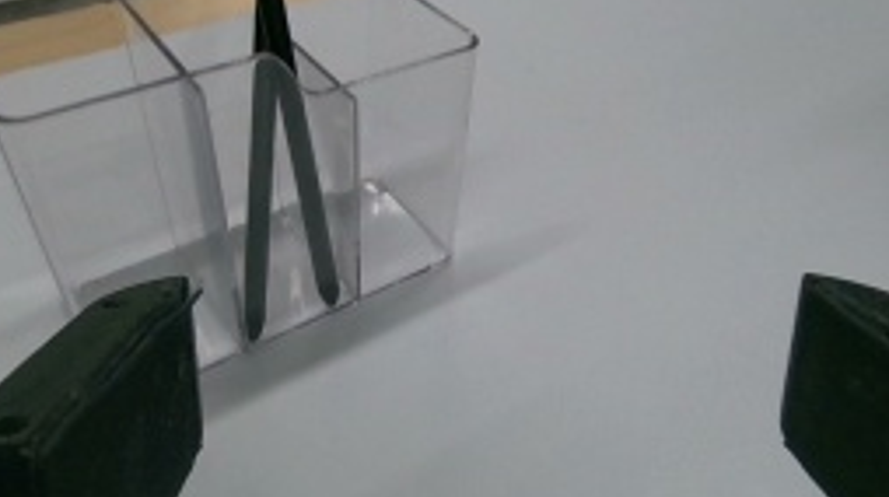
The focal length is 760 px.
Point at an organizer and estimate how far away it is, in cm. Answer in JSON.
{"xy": [110, 61], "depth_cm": 21.4}
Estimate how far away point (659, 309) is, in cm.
26.4
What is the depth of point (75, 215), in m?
0.177
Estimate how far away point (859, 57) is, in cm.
40.1
